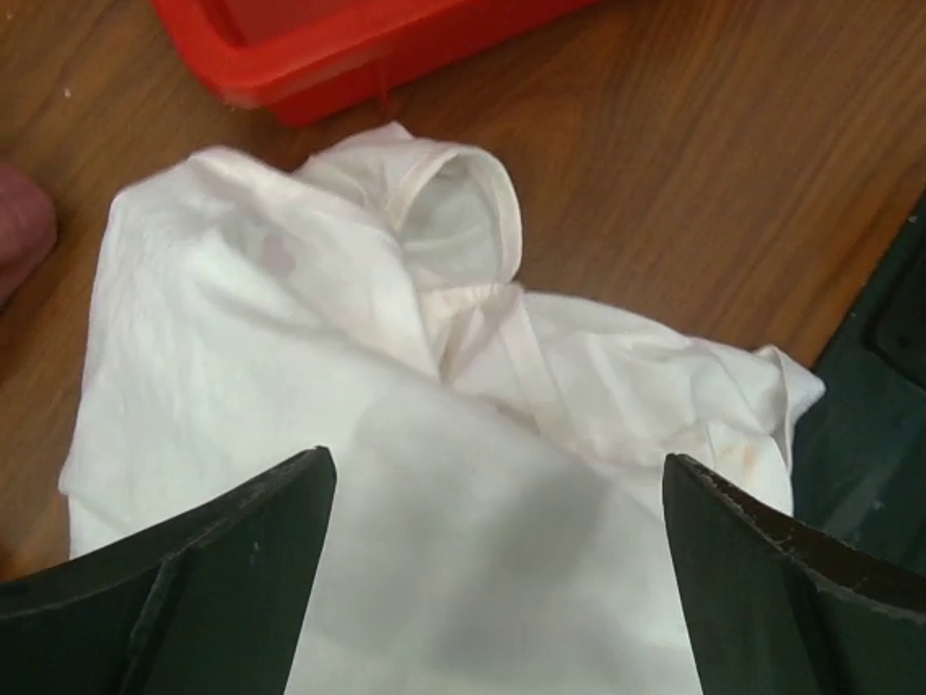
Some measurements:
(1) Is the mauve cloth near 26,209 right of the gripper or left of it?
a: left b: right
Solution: a
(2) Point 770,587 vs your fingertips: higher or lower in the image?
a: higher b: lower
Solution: b
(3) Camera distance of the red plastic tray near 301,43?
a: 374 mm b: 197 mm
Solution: b
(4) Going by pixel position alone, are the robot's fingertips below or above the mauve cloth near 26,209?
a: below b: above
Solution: a
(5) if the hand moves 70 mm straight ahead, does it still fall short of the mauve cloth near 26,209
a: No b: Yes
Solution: b
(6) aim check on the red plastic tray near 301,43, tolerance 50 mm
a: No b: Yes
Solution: a
